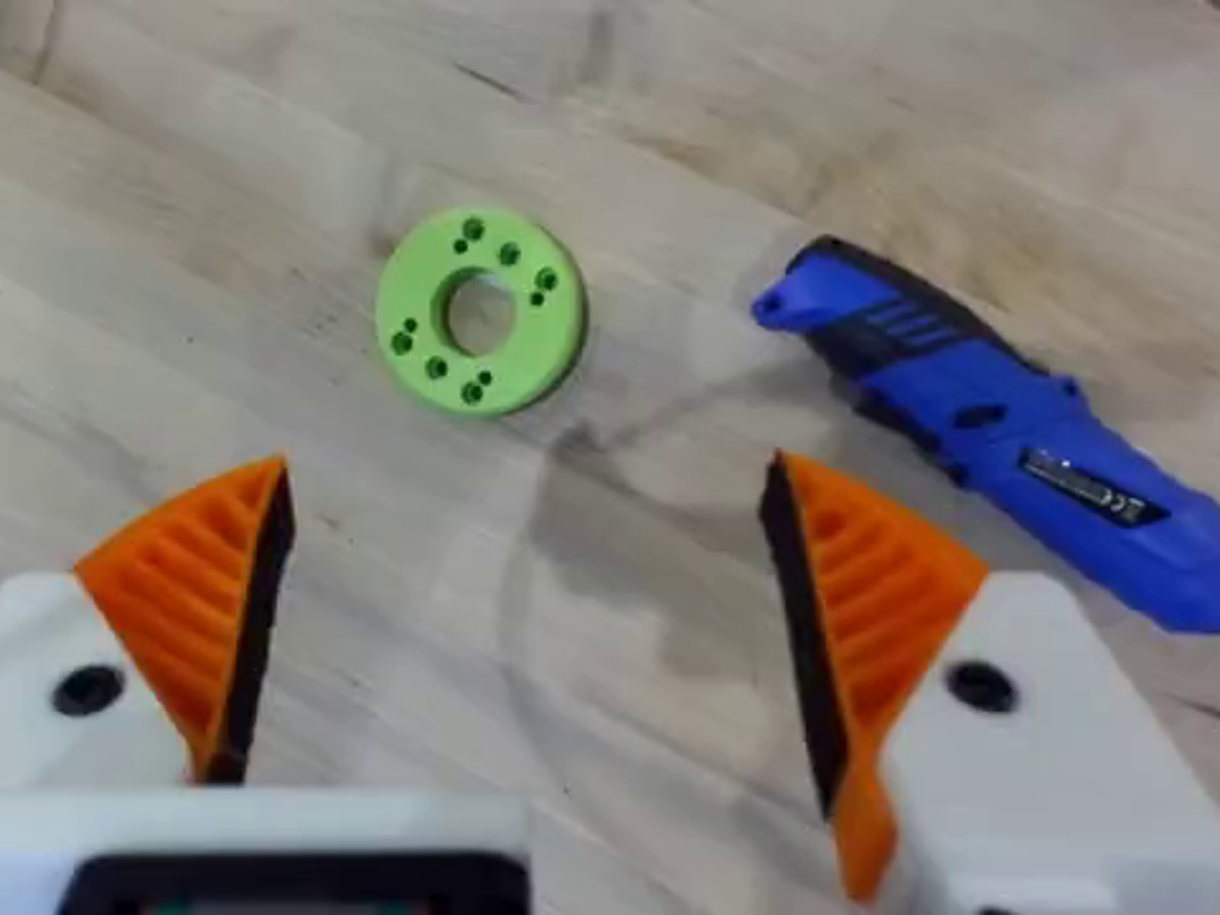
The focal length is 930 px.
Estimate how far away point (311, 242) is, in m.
0.431
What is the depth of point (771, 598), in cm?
39.4
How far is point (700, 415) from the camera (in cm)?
39.6
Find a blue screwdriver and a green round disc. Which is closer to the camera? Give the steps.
Blue screwdriver: pixel (1010, 435), depth ≈ 33.2 cm
Green round disc: pixel (481, 311), depth ≈ 41.3 cm
Depths: 33.2 < 41.3
Answer: blue screwdriver
